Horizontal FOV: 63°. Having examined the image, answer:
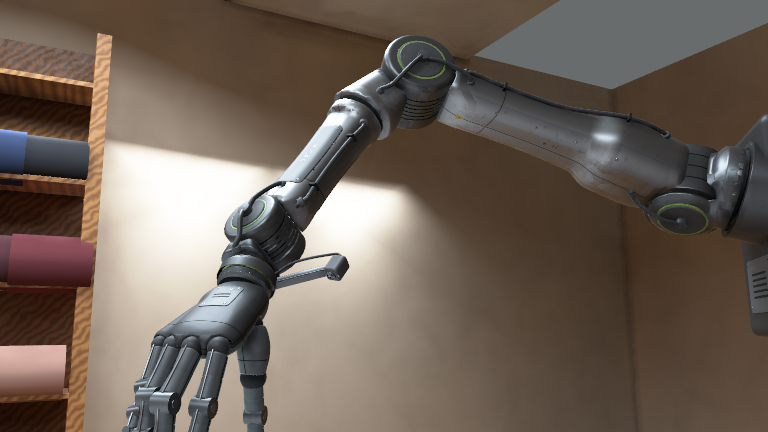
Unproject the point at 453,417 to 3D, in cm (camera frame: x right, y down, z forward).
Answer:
(47.7, 138.4, 432.2)

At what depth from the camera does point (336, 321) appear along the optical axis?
13.199ft

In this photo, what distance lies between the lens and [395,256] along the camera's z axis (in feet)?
14.144

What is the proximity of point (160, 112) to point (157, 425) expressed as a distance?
3463 millimetres

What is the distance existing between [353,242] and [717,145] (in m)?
2.856

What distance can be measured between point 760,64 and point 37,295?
15.905ft

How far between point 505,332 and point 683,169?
393.4 centimetres

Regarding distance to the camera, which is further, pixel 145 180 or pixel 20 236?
pixel 145 180

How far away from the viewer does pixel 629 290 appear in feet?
17.491

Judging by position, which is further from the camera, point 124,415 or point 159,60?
point 159,60

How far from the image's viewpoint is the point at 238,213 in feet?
2.405

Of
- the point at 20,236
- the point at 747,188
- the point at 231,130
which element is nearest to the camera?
the point at 747,188

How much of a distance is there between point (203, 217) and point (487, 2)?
7.379ft

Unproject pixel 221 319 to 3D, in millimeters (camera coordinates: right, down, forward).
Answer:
(-153, 98, 594)

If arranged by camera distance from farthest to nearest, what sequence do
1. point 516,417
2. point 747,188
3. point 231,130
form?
point 516,417
point 231,130
point 747,188

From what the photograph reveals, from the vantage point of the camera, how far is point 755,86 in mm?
4512

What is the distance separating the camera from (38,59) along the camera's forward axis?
3314 mm

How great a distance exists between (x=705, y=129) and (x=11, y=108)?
4.661 metres

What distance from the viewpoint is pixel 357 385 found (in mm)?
4020

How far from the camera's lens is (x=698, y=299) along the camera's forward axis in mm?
4768

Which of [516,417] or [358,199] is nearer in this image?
[358,199]

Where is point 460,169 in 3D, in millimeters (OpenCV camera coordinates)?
(572, -348, 4704)

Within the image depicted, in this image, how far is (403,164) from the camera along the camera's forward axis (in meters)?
4.466
